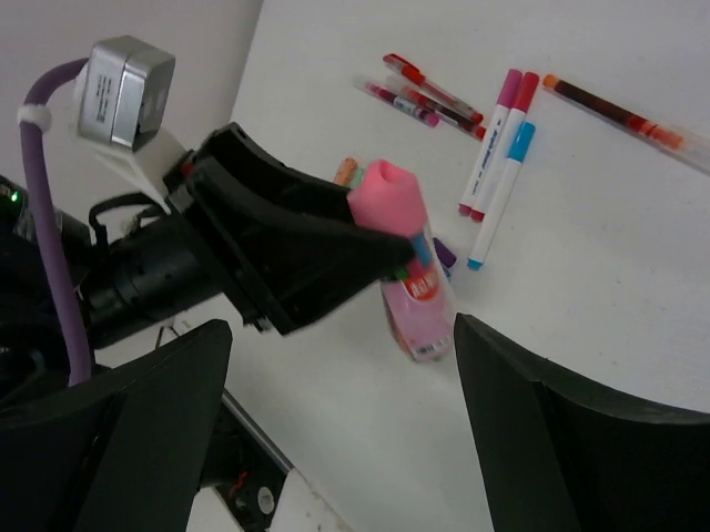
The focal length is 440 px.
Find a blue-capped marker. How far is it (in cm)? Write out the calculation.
Pixel: (518, 150)
Edge pixels: (471, 268), (529, 123)
Size in pixels = sqrt((529 - 471)^2 + (268 - 123)^2) = 156 px
Real size: about 12.2 cm
Distance from the camera = focal length * real size / size in pixels = 440 * 12.2 / 156 = 34.4 cm
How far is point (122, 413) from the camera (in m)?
0.082
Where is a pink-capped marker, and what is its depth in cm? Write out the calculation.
Pixel: (506, 99)
Edge pixels: (463, 213), (517, 70)
Size in pixels = sqrt((517 - 463)^2 + (213 - 70)^2) = 153 px
Real size: about 12.2 cm
Distance from the camera = focal length * real size / size in pixels = 440 * 12.2 / 153 = 35.1 cm
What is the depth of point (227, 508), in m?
0.574
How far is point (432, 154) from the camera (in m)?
0.410
